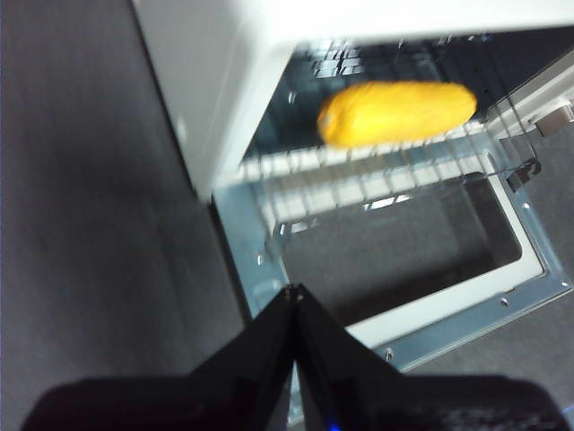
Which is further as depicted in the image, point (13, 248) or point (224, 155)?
point (13, 248)

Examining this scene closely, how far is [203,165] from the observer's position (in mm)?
250

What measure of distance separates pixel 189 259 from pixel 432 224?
22.9 cm

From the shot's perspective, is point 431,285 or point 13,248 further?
point 431,285

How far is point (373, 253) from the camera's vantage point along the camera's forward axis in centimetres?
36.2

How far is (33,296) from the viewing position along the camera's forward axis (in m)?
0.270

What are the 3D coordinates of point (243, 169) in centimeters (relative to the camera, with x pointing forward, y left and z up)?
(27.4, 3.4, 3.2)

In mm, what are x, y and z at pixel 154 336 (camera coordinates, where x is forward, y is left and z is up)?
(285, 97, -84)

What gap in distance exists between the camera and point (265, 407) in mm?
79

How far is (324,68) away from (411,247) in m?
0.183

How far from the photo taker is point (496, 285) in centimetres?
33.3

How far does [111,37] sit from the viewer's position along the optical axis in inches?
13.76

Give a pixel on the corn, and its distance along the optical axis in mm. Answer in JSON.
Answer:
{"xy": [396, 114], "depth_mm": 267}

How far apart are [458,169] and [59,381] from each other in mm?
370

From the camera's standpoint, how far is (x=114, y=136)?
1.055 feet

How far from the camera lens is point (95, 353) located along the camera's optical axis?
27.0 cm

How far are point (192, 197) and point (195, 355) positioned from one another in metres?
0.120

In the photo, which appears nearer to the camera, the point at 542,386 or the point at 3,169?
the point at 3,169
